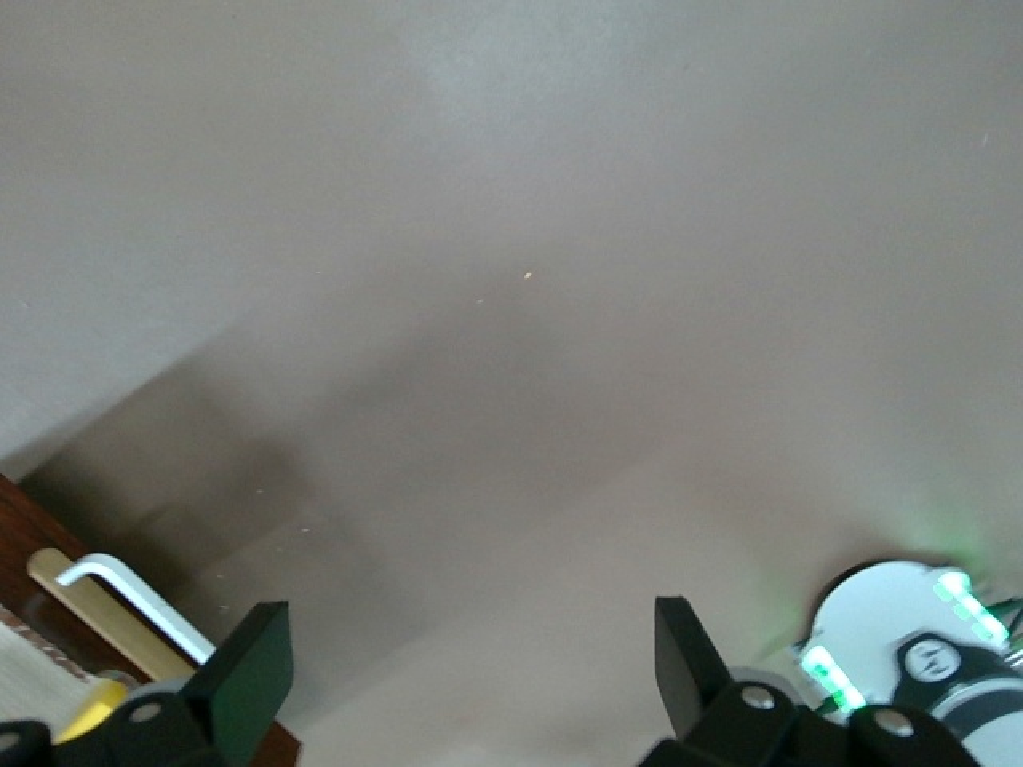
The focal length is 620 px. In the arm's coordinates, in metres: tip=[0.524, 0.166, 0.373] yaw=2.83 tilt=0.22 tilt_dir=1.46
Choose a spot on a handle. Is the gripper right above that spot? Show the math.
Handle: at (138, 598)
Where the gripper would land: (477, 310)
Gap right in the picture ≈ -0.237 m
Gap up in the picture ≈ -0.161 m
Picture right, in the arm's axes = (cos(yaw), sin(yaw)) = (cos(2.83), sin(2.83)) = (-0.952, 0.307)
Picture up, in the arm's axes = (-sin(yaw), cos(yaw)) = (-0.307, -0.952)
Move = gap right * picture right + gap up * picture up = -0.237 * (-0.952, 0.307) + (-0.161) * (-0.307, -0.952) = (0.275, 0.081) m
Goal = tip + move = (0.524, 0.166) + (0.275, 0.081) = (0.799, 0.247) m
Length of the move = sqrt(0.275^2 + 0.081^2) = 0.287 m
Lined up (within 0.02 m)? 0.287 >= 0.02, so no
